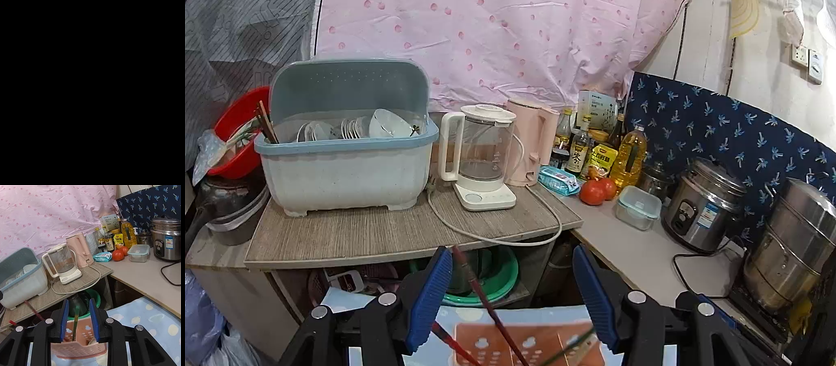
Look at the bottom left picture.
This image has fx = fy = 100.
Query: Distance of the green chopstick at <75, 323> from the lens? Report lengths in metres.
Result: Maybe 0.232 metres.
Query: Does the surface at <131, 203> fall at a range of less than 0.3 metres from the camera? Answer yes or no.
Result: No
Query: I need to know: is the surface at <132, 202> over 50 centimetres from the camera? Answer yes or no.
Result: Yes
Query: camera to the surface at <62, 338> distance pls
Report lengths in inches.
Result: I'd say 2.4 inches.
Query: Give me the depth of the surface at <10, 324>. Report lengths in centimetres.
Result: Somewhere near 38.7 centimetres.
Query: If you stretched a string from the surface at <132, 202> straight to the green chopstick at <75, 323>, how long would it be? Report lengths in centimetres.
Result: ~104.9 centimetres
